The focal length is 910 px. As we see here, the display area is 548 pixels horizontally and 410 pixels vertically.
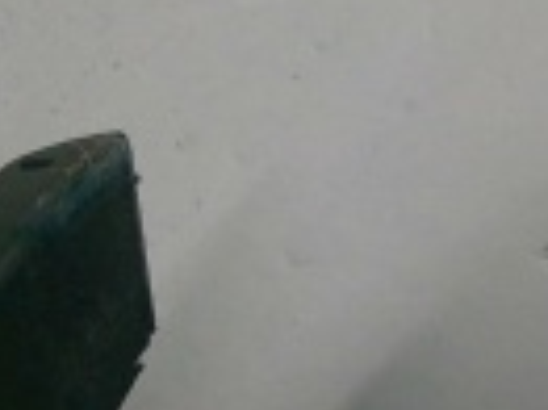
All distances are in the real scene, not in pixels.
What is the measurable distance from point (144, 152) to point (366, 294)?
4.7 cm

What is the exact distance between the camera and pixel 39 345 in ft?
0.271

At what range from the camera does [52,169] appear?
96 mm

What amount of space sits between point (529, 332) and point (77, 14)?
103 mm

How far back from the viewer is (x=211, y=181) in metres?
0.145

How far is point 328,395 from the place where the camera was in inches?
4.75

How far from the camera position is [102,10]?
0.173 metres

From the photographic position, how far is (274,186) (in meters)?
0.141

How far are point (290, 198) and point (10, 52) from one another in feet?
0.217

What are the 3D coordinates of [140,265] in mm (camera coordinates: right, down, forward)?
(-14, 7, 106)

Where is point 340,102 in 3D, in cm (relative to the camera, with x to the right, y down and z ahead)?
(1.1, -1.6, 14.5)

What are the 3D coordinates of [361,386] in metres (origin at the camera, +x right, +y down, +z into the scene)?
(0.012, 0.024, 0.120)

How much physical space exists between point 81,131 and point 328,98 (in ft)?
0.139

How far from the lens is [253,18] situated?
161 mm

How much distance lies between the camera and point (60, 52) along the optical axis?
17.1 cm

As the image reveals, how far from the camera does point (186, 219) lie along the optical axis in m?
0.143
